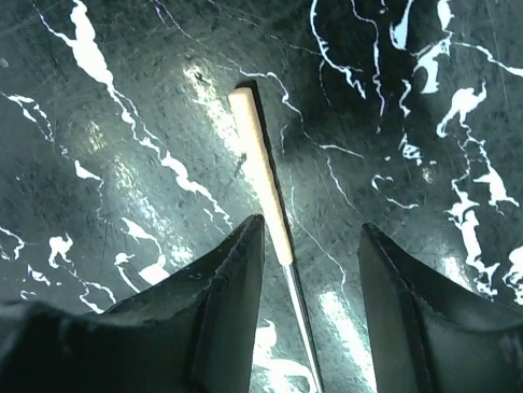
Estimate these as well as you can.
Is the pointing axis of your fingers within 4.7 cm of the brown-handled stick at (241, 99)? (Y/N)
Y
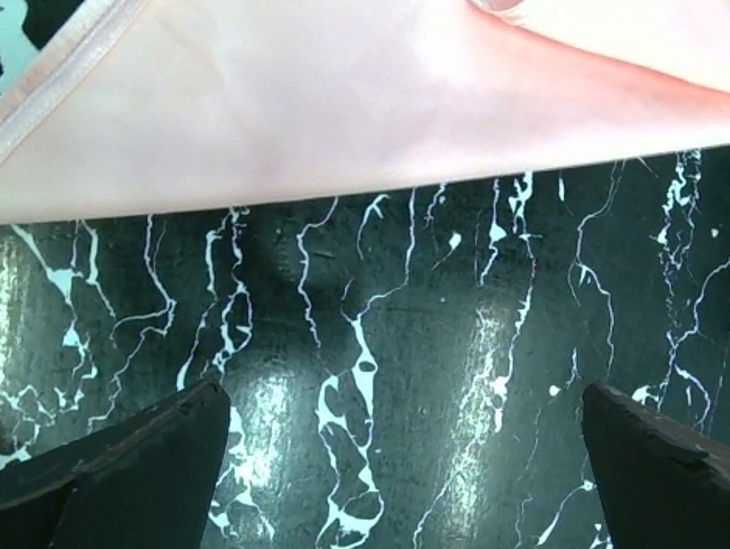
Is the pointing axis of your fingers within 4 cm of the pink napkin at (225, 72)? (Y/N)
N
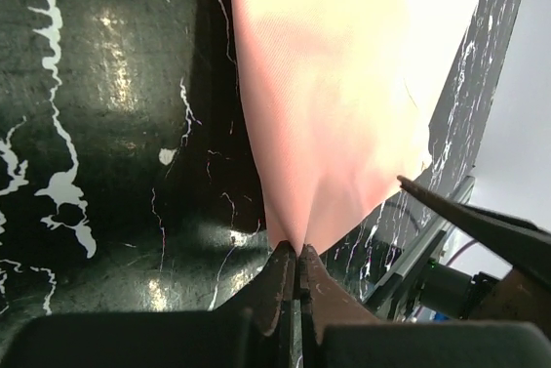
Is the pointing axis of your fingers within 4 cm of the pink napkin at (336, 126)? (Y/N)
Y
